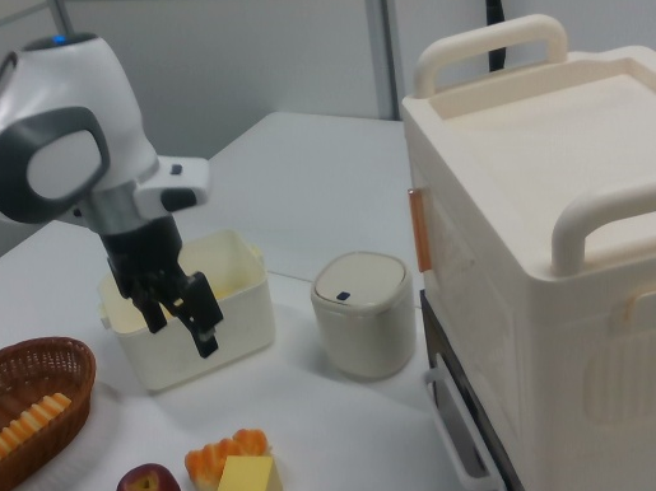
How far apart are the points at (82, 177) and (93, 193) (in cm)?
6.1
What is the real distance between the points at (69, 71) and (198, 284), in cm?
23.3
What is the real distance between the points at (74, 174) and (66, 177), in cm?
0.7
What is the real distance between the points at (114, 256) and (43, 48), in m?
0.210
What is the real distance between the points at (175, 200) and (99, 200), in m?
0.068
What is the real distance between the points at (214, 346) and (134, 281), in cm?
10.7
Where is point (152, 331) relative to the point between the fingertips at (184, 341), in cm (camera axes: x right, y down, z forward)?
-3.8, -0.9, 2.3
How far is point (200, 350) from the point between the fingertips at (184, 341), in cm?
5.1
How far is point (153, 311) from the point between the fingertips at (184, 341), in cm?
5.1
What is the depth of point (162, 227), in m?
0.746
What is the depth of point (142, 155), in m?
0.707
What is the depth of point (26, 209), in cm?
62.3
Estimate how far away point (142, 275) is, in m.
0.756
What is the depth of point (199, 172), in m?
0.727
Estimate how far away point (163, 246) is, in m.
0.750
